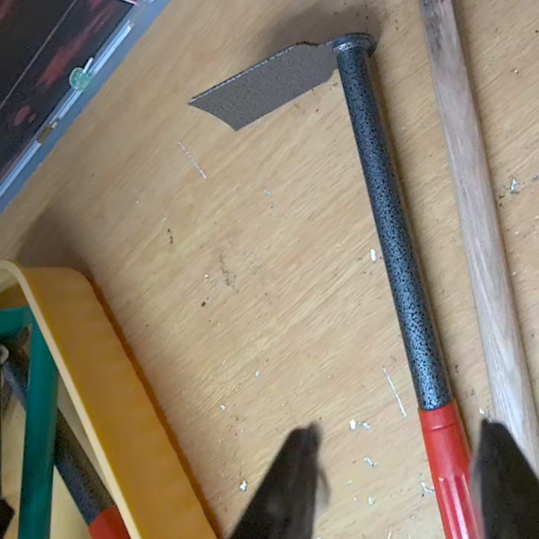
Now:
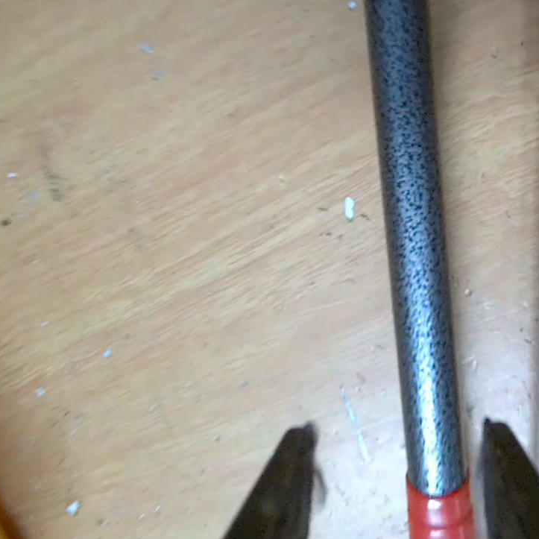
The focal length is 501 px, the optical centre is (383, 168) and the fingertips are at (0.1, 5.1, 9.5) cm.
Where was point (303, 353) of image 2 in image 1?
[360, 349]
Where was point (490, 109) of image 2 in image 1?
[434, 184]
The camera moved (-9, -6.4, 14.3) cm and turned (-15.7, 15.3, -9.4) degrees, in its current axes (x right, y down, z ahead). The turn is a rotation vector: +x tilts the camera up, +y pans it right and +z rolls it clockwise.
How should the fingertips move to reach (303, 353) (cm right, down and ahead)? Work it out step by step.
Match in image 1: (360, 349)
Lens distortion: small
Corrected for the turn = (360, 349) rotated by (15.7, -15.3, 9.4) degrees = (207, 193)
Disparity in y = 193 - 353 = -160 px
Pixels from centre = 193 - 168 = 25 px
Depth = (focal length × move down - pixels from centre × move ahead) / disparity = (501 × (-6.4) - 25 × 14.3) / (-160) = (-3206.4 - 357.5) / (-160) = -3563.9 / (-160) = 22.3 cm
Right of the camera ≈ -3.6 cm
Down from the camera ≈ 7.7 cm
Offset = (right, down, depth) - fingertips = (-3.6, 7.7, 22.3) - (0.1, 5.1, 9.5) = (-3.7, 2.6, 12.8) cm
If I closed now, would that point be between the fingertips? no
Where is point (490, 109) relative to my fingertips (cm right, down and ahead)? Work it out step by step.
Match in image 1: (434, 184)
Lens distortion: small
Corrected for the turn = (434, 184) rotated by (15.7, -15.3, 9.4) degrees = (307, 41)
Disparity in x = 307 - 490 = -183 px
Pixels from centre = 307 - 383 = -76 px
Depth = (focal length × move right - pixels from centre × move ahead) / disparity = (501 × (-9) - (-76) × 14.3) / (-183) = (-4509 - (-1086.8)) / (-183) = -3422.2 / (-183) = 18.7 cm
Right of the camera ≈ 4.0 cm
Down from the camera ≈ -2.0 cm
Offset = (right, down, depth) - fingertips = (4.0, -2.0, 18.7) - (0.1, 5.1, 9.5) = (3.9, -7.1, 9.2) cm
If I closed now, would that point be between the fingertips? no
